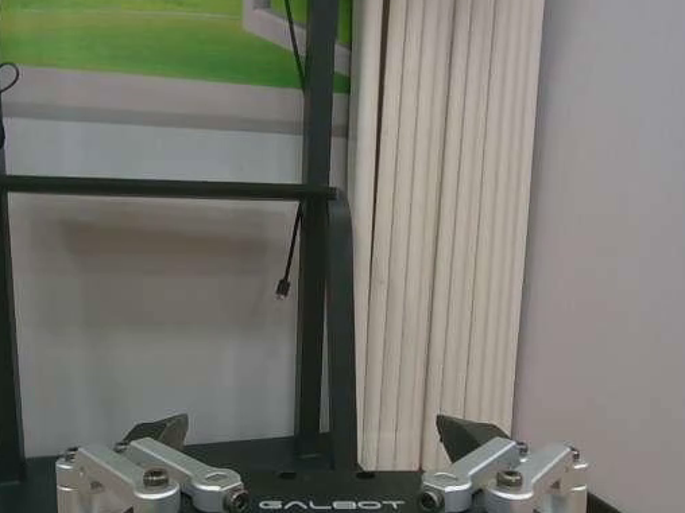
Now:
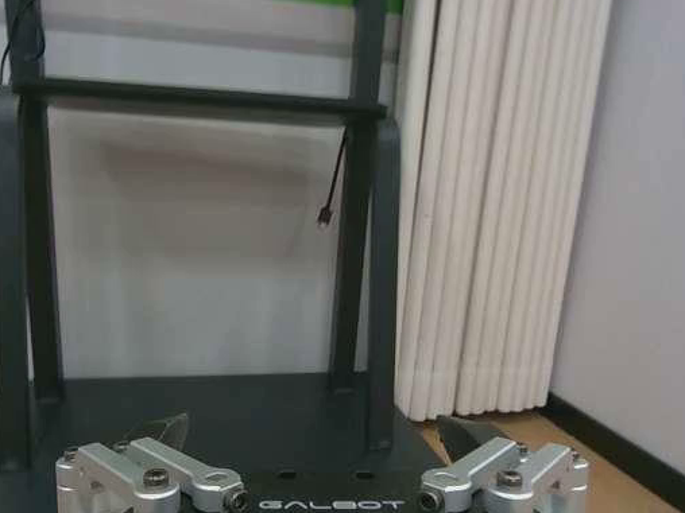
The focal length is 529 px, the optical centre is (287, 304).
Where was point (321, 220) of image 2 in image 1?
[279, 292]
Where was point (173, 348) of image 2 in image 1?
[138, 419]
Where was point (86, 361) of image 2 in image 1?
[48, 439]
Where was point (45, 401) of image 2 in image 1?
[5, 485]
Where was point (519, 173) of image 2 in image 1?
[467, 237]
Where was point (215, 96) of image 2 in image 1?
[170, 185]
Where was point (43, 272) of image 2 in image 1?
[3, 354]
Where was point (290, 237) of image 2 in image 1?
[252, 305]
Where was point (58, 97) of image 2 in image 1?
[17, 189]
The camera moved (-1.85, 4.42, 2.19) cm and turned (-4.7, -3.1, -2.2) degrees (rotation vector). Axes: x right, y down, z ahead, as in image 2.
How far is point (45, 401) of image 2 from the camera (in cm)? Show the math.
Match in image 1: (5, 485)
Lens distortion: small
With the camera's turn undone = (5, 485) rotated by (4.7, 3.1, 2.2) degrees = (41, 424)
Parallax in y = 424 − 401 = 23 px
Pixels from centre = 424 − 304 = 120 px
Depth = (focal length × move down − pixels from centre × move ahead) / parallax = (529 × 4.42 − 120 × 2.19) / 23 = (2338.18 − 262.8) / 23 = 2075.38 / 23 = 90.2 cm
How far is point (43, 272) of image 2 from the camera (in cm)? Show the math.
Match in image 1: (3, 354)
Lens distortion: small
With the camera's turn undone = (3, 354) rotated by (4.7, 3.1, 2.2) degrees = (39, 300)
Parallax in y = 300 − 272 = 28 px
Pixels from centre = 300 − 304 = -4 px
Depth = (focal length × move down − pixels from centre × move ahead) / parallax = (529 × 4.42 − (-4) × 2.19) / 28 = (2338.18 − (-8.76)) / 28 = 2346.94 / 28 = 83.8 cm
